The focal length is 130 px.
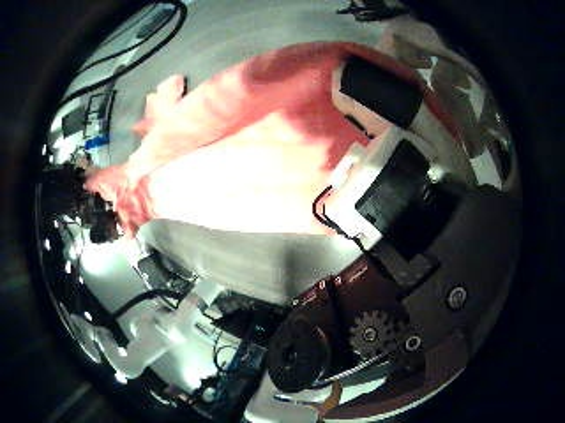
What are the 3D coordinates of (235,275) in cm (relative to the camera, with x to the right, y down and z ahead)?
(-10.5, 17.1, 30.5)

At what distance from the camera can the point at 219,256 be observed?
0.958ft

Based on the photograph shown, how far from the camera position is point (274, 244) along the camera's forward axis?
226 mm

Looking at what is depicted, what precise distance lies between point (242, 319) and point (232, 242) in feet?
1.678

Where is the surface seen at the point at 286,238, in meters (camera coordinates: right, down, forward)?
(0.015, 0.050, 0.214)

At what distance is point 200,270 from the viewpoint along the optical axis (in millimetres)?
364

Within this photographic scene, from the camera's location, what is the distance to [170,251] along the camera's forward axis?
39.9 cm

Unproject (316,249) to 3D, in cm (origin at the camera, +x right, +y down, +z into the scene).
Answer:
(6.4, 6.7, 20.4)

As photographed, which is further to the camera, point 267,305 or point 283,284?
point 267,305

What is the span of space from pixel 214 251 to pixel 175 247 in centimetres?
20.8

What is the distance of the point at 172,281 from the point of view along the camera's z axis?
4.088ft

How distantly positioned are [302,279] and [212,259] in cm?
22.8

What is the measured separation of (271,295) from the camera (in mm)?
294

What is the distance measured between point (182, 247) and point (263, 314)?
1.415ft

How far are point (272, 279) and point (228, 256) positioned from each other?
4.36 inches

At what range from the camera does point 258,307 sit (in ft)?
1.561

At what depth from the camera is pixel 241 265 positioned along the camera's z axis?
0.279m

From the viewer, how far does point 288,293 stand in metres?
0.271

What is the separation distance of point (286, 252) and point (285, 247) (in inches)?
0.46
